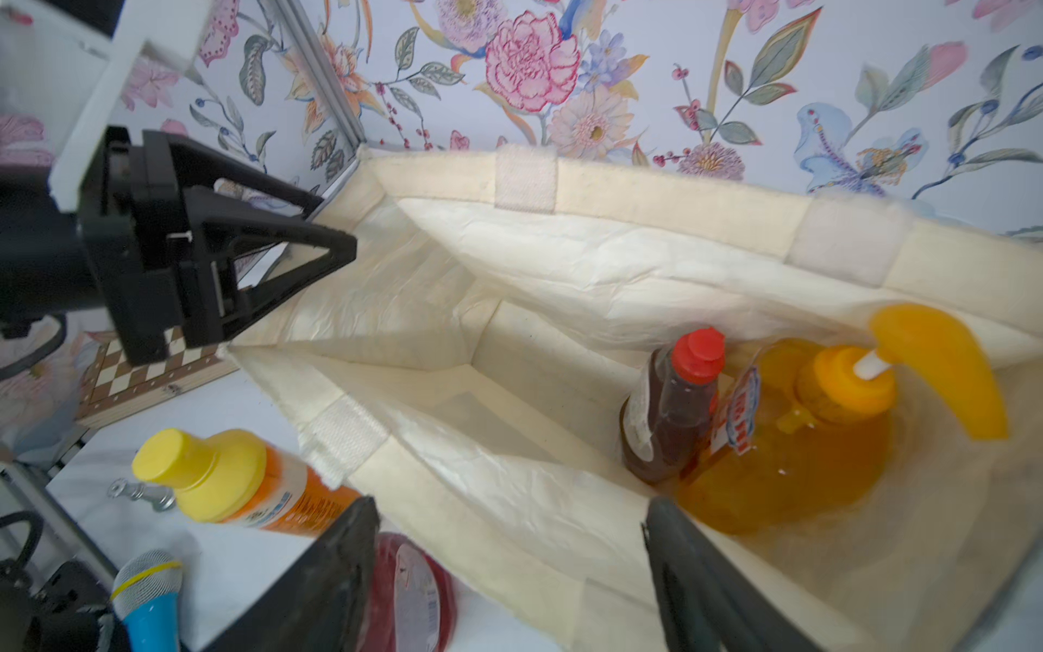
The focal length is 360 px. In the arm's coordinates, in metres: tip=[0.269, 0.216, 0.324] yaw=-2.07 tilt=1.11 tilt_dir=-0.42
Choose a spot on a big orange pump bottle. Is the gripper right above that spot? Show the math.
Big orange pump bottle: at (790, 452)
Where the gripper would land: (543, 557)
Offset right in the image ≈ 0.139 m
Offset up in the image ≈ 0.048 m
Image right, in the arm's axes = (cos(yaw), sin(yaw)) = (cos(-2.07), sin(-2.07)) = (-0.479, -0.878)
Image up, in the arm's axes = (-sin(yaw), cos(yaw)) = (0.878, -0.479)
Move = offset right · image right + offset up · image up = 0.139 · (-0.479, -0.878) + 0.048 · (0.878, -0.479) = (-0.024, -0.145) m
Goal = tip + move = (0.269, 0.216) + (-0.024, -0.145) = (0.245, 0.071) m
Length of the move = √((-0.024)² + (-0.145)²) = 0.147 m
Lined up (within 0.02 m)? 0.147 ≥ 0.02, so no
